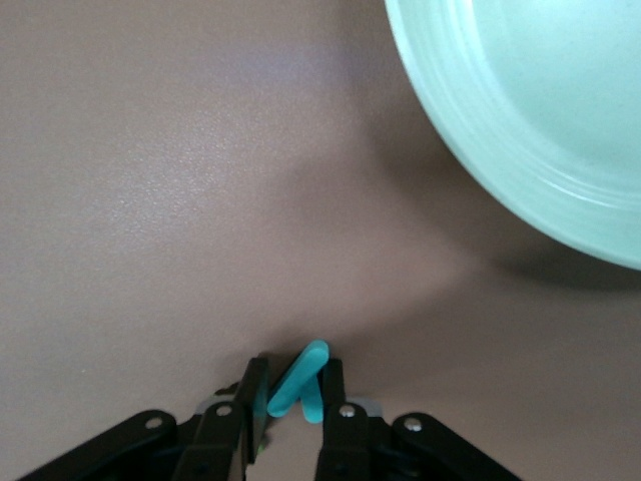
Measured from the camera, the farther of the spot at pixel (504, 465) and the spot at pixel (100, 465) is the spot at pixel (504, 465).
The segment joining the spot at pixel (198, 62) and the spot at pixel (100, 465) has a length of 127 millimetres.
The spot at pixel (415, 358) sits 152 millimetres from the camera.
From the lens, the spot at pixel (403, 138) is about 137 millimetres away.
